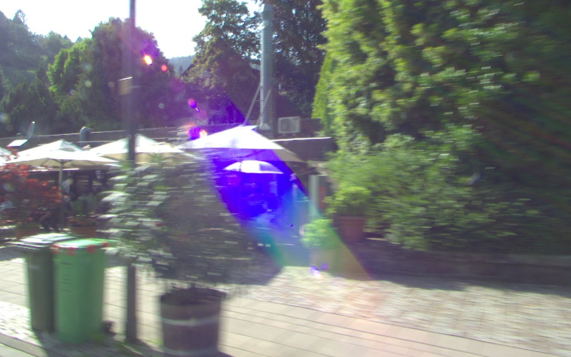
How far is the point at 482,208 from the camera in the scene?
6.75 m

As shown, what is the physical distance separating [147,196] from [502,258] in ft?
17.5

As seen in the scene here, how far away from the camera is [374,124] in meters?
10.6

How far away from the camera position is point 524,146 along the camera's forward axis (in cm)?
688

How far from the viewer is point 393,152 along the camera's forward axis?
1016cm

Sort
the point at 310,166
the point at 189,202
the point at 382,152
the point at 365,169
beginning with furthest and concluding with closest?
the point at 310,166 > the point at 382,152 > the point at 365,169 > the point at 189,202

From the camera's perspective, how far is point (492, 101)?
679cm

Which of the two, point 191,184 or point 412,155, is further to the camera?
point 412,155

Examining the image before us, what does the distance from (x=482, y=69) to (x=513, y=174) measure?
5.90ft

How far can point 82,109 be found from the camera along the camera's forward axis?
35.9 m

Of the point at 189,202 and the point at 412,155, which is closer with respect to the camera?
the point at 189,202

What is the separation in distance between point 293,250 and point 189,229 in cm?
650

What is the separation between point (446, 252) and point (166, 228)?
4863 mm

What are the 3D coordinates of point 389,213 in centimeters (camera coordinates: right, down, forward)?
(189, 63, 761)

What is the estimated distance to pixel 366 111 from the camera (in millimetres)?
10324

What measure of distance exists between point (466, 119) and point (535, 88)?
41.9 inches

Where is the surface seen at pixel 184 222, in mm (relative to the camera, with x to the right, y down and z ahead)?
(-783, 326, 3060)

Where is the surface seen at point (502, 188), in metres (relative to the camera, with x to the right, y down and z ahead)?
(3.47, 0.16, 6.81)

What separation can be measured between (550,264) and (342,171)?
18.9 feet

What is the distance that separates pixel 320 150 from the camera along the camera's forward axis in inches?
565

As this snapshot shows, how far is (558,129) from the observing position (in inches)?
256

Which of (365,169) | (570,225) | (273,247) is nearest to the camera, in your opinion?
(570,225)

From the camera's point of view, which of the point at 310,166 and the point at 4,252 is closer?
the point at 4,252
